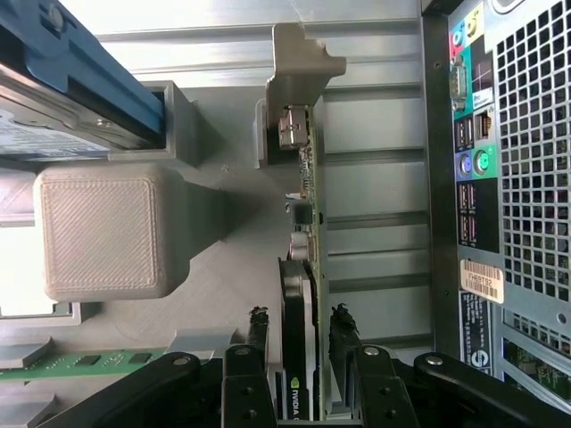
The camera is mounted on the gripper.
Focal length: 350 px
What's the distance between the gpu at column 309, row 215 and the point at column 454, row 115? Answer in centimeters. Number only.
12.1
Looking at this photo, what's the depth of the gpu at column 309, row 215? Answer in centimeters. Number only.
13.7
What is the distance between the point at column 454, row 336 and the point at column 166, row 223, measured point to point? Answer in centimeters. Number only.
19.8
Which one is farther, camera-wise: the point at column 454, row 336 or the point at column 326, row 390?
point at column 454, row 336
